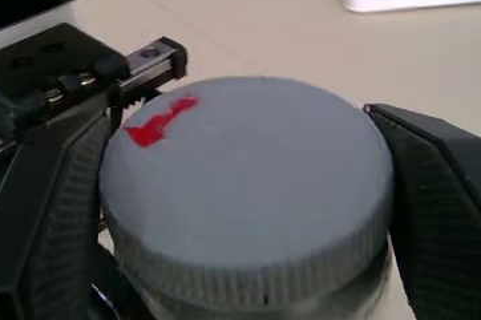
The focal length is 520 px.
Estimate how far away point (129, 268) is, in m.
0.08
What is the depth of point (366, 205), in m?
0.08
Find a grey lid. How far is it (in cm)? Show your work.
Position in the image: (247, 193)
Opposite edges: (101, 193), (392, 193)
Size in the image = 392 − 101 = 291 px
Physical size ≈ 4.6 cm
Depth = focal length × physical size ÷ size in the image = 520 × 4.6 ÷ 291 = 8.2 cm
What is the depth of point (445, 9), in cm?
51.7
